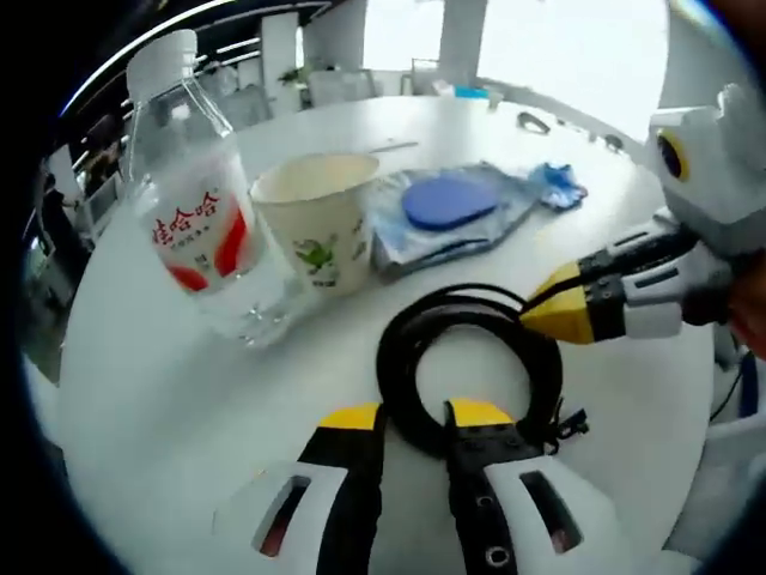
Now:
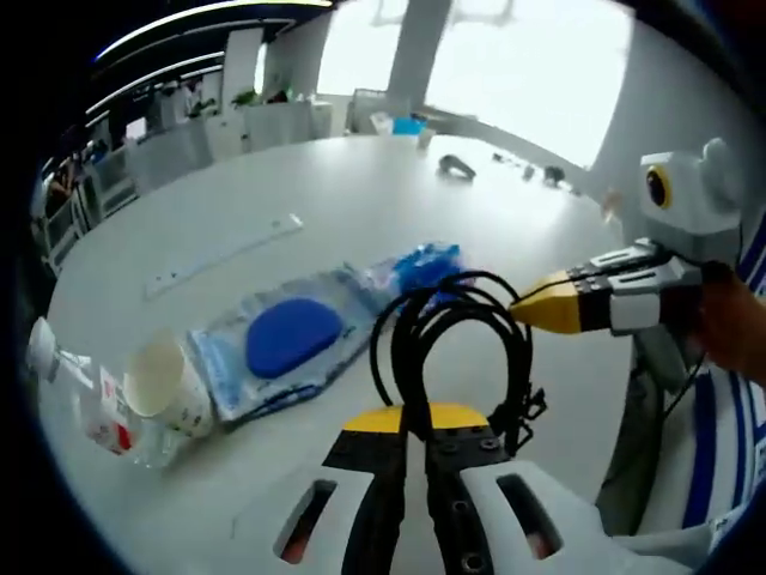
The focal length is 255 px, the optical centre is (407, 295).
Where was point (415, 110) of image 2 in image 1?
[472, 82]
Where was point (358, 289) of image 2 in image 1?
[505, 176]
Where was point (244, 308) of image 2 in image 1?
[394, 179]
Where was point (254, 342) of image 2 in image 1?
[412, 203]
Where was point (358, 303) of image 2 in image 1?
[509, 186]
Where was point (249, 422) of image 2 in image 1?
[417, 273]
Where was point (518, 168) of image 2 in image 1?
[581, 133]
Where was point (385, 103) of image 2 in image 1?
[442, 73]
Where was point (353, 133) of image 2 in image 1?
[417, 95]
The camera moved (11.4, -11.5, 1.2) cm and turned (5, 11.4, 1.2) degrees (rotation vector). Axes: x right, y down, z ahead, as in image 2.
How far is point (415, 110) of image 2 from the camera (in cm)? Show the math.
Same point in image 1: (472, 82)
Lens distortion: too large to triangulate
Estimated depth ≈ 219.9 cm
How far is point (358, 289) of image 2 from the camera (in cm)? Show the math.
Same point in image 1: (505, 176)
Lens distortion: too large to triangulate
Estimated depth ≈ 29.3 cm
